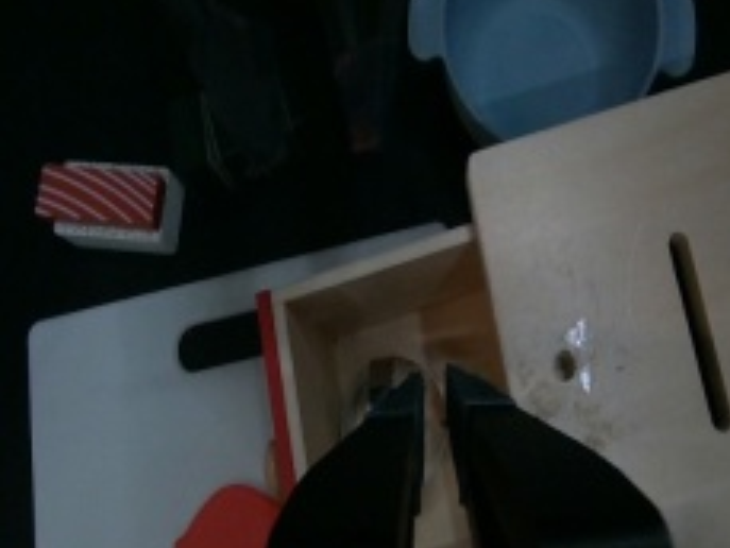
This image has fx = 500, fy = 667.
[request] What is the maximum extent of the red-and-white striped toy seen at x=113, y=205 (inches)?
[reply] 3.3
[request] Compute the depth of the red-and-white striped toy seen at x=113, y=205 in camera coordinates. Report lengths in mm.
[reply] 293
